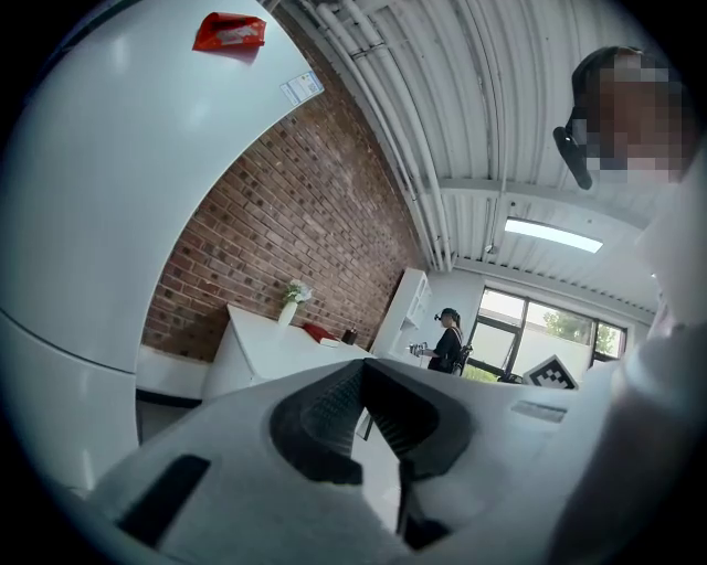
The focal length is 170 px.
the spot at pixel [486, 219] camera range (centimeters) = 197.7
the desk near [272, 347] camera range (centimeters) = 65.6
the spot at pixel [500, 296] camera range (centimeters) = 278.5
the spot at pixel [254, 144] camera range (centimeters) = 67.9
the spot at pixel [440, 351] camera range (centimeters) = 174.6
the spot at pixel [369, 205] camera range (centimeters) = 151.9
